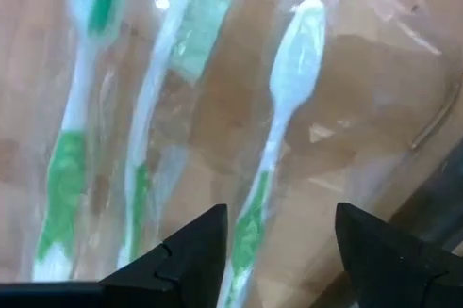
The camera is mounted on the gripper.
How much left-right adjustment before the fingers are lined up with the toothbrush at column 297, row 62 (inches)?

right 0.1

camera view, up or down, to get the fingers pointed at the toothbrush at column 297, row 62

up

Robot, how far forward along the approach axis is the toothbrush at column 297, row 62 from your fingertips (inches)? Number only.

0.7

